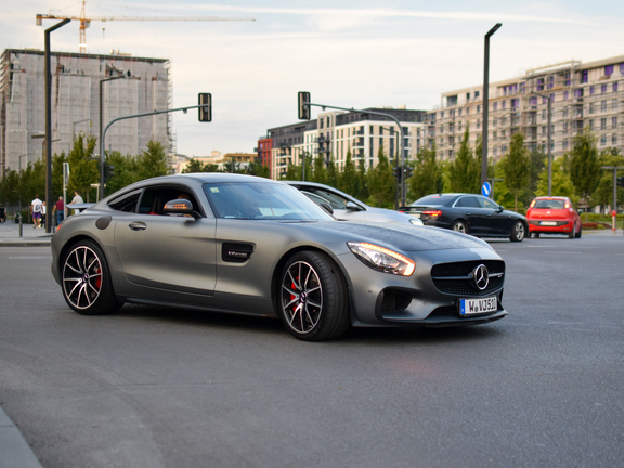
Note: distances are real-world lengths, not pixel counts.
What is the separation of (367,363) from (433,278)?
1021 millimetres

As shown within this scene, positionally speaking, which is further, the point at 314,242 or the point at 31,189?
the point at 31,189

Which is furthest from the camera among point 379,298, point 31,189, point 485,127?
point 31,189

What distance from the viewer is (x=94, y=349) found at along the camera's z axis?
230 inches

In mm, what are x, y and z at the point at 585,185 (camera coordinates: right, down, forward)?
(18559, -3270, 52871)

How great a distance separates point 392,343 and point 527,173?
1999 inches

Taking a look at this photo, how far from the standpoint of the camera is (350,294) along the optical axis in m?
5.93

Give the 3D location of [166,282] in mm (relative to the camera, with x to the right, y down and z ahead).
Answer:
(-1317, 436, 7007)

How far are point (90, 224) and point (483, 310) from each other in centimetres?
392

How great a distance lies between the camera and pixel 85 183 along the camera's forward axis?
2037 inches

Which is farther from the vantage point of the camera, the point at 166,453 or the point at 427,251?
the point at 427,251

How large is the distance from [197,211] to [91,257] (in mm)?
1363

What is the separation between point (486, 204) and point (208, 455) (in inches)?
849

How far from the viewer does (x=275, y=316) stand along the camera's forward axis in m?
6.40

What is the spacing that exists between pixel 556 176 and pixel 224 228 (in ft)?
242

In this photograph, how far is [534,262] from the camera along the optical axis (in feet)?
50.9

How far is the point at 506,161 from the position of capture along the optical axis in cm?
5504

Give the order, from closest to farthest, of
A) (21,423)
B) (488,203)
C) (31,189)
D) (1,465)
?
1. (1,465)
2. (21,423)
3. (488,203)
4. (31,189)

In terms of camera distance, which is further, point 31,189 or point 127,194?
point 31,189

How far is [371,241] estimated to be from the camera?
6.04m

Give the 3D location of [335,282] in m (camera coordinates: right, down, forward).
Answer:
(0.18, 0.37, 5.93)

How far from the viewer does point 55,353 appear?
5.67 m

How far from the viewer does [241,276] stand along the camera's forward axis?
646cm
